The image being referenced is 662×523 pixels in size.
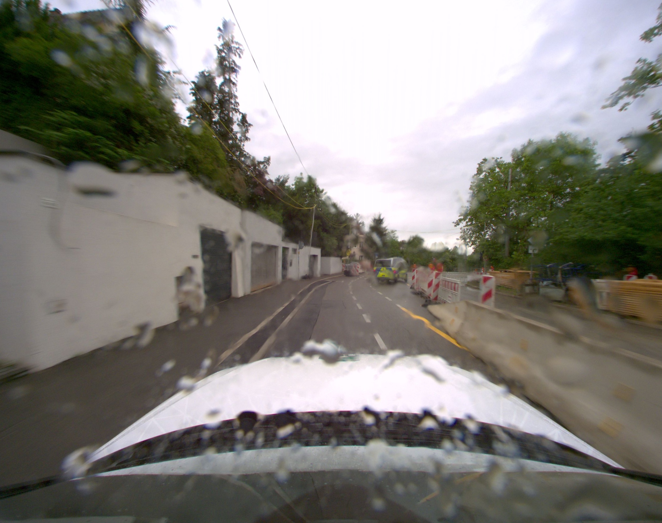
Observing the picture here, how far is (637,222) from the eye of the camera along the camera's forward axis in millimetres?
8581

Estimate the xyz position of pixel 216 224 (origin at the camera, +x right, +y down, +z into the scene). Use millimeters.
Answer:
(-3825, -1115, 7924)

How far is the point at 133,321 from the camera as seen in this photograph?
176 inches

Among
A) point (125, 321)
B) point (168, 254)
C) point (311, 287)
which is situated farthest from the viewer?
point (311, 287)

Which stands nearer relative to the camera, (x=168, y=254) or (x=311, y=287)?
(x=168, y=254)

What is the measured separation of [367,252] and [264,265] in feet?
150

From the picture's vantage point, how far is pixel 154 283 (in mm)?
5030

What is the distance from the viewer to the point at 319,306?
870cm

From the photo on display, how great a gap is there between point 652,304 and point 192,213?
41.8 ft

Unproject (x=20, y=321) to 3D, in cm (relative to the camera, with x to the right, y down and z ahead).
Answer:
(-381, 73, 299)

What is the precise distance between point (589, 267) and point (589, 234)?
3.11 meters

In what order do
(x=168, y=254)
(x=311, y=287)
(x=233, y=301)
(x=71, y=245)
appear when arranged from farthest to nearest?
(x=311, y=287)
(x=233, y=301)
(x=168, y=254)
(x=71, y=245)

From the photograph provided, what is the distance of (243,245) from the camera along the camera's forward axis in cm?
1013

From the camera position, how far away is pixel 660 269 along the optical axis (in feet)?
28.2

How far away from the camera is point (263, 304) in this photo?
28.1 ft

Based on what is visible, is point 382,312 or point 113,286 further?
point 382,312

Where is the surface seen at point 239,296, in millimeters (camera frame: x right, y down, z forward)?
(-3720, 1371, 9541)

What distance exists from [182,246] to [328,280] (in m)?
15.1

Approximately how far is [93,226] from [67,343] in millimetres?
1717

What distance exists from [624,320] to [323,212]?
24.2 metres

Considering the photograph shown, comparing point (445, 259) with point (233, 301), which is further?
point (445, 259)

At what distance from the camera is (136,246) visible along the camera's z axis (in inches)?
183

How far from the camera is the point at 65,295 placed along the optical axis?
11.1 feet
